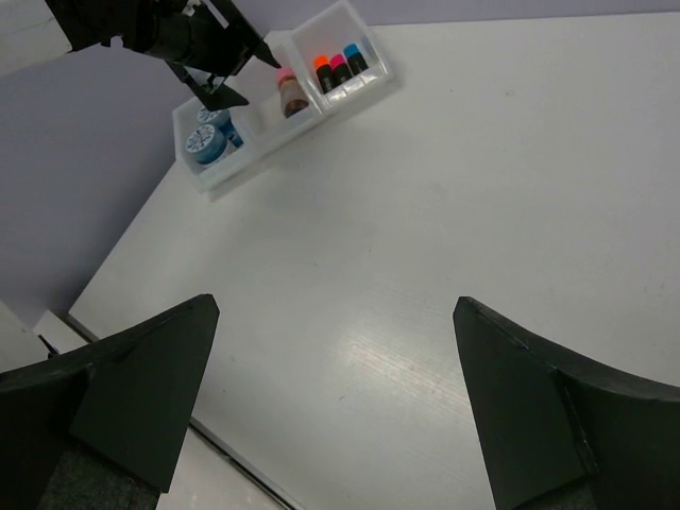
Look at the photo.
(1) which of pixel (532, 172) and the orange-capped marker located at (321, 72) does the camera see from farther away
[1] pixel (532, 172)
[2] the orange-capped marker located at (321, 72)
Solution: 2
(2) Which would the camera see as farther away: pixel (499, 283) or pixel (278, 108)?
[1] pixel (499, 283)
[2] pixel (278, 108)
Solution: 2
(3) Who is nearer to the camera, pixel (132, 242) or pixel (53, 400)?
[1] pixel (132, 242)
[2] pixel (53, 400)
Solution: 2
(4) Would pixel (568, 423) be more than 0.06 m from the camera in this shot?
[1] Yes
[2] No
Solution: 1
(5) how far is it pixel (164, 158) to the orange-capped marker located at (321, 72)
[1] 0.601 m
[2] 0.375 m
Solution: 2
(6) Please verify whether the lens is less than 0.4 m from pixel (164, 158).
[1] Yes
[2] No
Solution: 2
